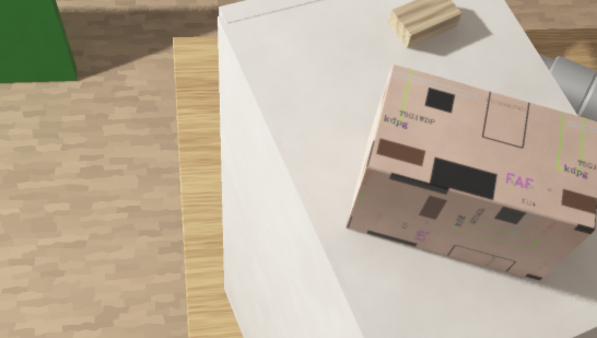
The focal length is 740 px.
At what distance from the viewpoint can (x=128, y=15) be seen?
2111 millimetres

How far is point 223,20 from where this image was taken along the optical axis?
503 millimetres

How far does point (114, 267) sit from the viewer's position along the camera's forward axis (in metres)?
1.760

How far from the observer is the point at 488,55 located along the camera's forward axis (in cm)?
50.9

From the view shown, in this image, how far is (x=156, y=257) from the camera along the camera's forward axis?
1780 millimetres

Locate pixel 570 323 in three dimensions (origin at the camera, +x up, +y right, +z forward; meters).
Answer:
(-0.091, 0.160, 0.419)

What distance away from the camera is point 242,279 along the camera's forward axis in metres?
0.795

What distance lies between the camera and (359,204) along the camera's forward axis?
1.332 feet

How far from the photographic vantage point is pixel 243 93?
0.503 m

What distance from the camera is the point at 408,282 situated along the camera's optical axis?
42.4 cm

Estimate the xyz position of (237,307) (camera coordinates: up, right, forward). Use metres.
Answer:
(-0.172, -0.075, 0.913)
